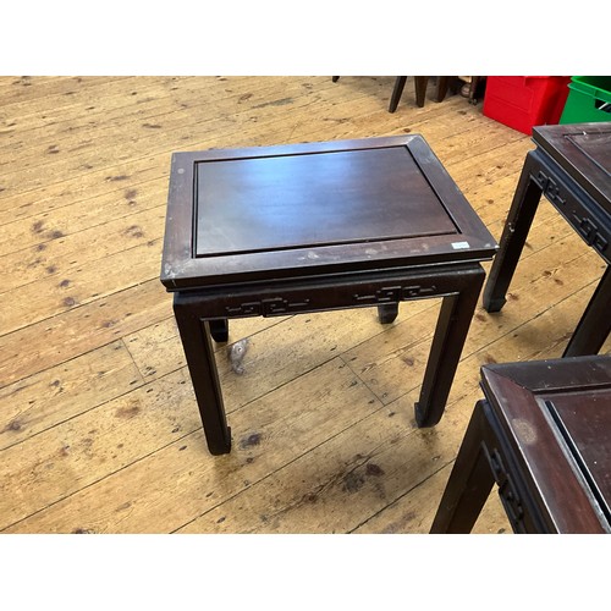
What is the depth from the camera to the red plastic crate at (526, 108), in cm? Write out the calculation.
Opposite edges: (483, 103), (565, 103)
Physical size parallel to the image plane ≈ 37.1 cm
Apparent size = 565 - 483 = 82 px
Focal length ≈ 520 px
Depth = focal length · physical size / apparent size = 520 · 37.1 / 82 = 235.3 cm
